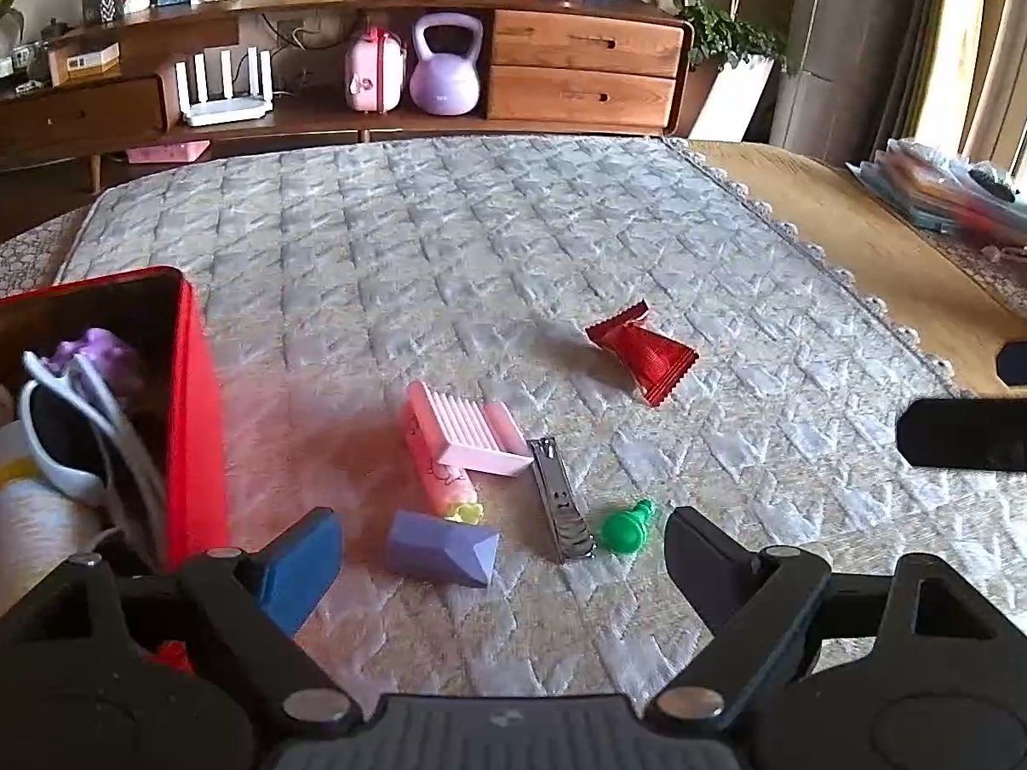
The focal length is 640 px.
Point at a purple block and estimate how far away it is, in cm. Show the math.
Position in the image: (443, 547)
Edges: (386, 540), (495, 561)
Size in pixels = sqrt((495 - 386)^2 + (561 - 540)^2) = 111 px
Real size: about 3.8 cm
Depth = focal length * real size / size in pixels = 640 * 3.8 / 111 = 21.9 cm
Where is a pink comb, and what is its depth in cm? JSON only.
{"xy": [464, 432], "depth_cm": 24.4}
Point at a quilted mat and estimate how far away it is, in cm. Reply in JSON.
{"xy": [511, 240], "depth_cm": 40.4}
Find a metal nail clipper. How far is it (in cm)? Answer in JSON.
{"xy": [561, 500], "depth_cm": 24.1}
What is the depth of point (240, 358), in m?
0.29
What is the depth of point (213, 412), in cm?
24.4
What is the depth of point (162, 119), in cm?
139.8
